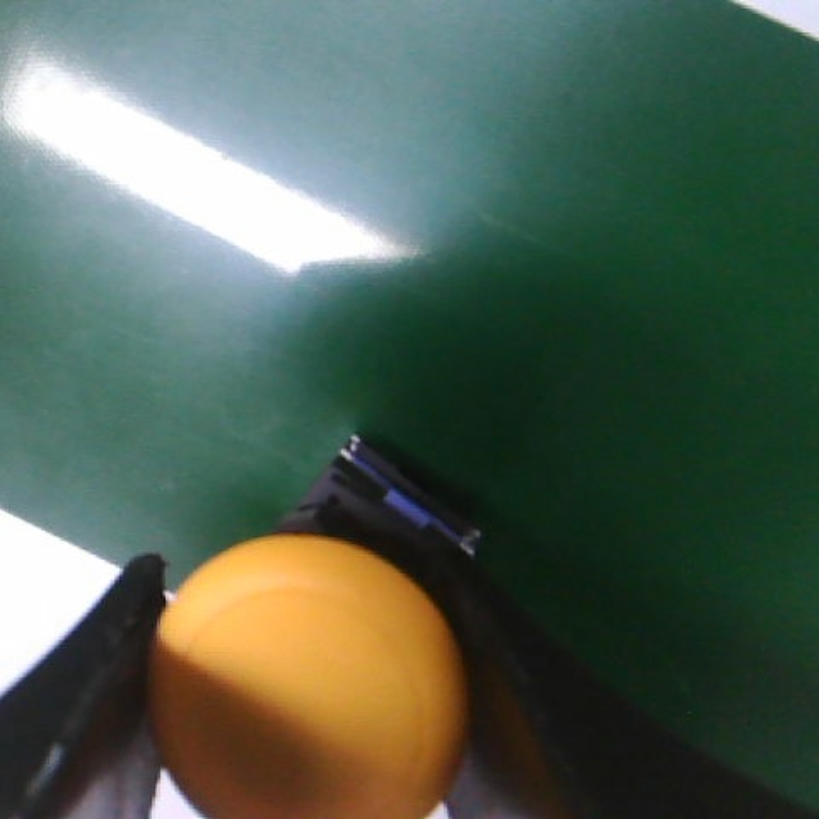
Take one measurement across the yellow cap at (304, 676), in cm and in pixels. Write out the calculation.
Actual size ≈ 3.6 cm
Endpoints: (151, 676), (463, 676)
Apparent size = 463 − 151 = 312 px
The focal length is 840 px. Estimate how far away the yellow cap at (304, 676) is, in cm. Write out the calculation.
Distance from the camera = focal length × actual size / apparent size = 840 × 3.6 / 312 = 9.7 cm
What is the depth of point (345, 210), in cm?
16.3
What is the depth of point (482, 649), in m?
0.09
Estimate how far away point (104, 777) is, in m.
0.09
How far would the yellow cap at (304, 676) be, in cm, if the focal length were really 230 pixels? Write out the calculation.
Distance from the camera = focal length × actual size / apparent size = 230 × 3.6 / 312 = 2.7 cm
